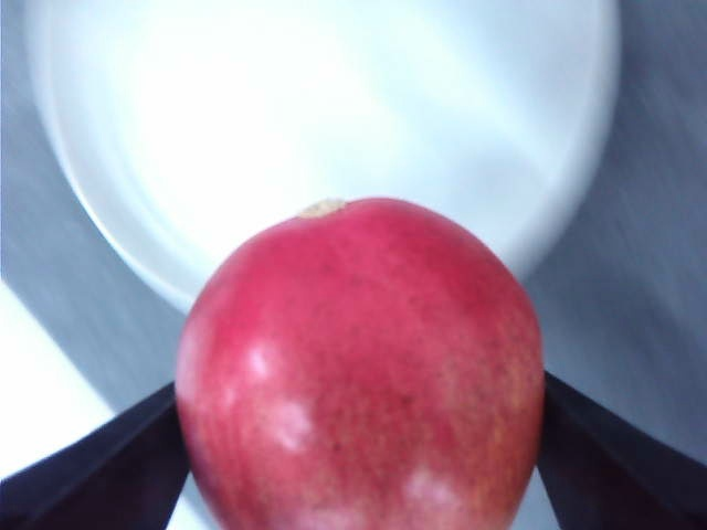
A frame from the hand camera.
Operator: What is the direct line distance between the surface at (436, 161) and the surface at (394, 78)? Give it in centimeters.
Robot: 3.6 cm
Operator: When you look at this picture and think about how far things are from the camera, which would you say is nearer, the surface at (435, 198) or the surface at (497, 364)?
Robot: the surface at (497, 364)
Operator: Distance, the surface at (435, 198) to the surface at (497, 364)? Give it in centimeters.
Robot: 11.7 cm
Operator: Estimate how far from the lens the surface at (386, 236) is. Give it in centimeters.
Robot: 9.1 cm
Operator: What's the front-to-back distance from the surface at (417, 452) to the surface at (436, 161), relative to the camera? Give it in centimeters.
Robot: 11.5 cm
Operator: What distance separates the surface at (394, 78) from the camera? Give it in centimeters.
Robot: 19.3 cm
